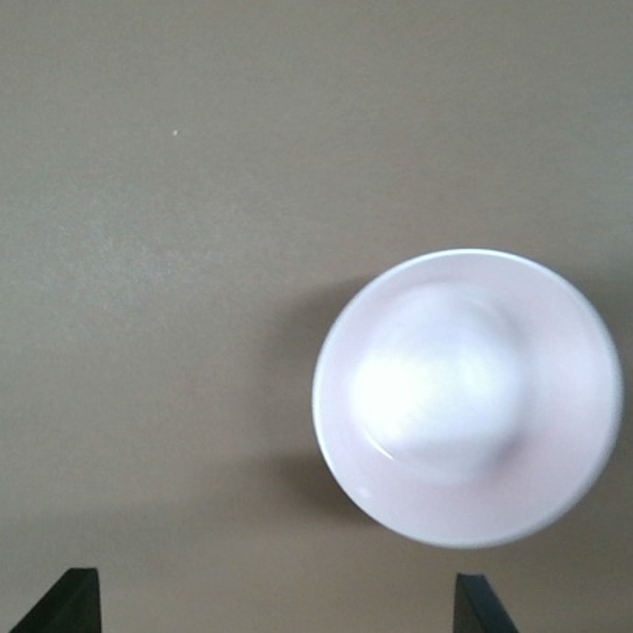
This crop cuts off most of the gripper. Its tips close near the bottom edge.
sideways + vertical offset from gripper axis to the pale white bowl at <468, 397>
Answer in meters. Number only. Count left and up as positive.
-0.080, 0.044
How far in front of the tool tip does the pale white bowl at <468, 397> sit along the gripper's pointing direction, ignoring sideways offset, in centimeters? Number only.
11.7
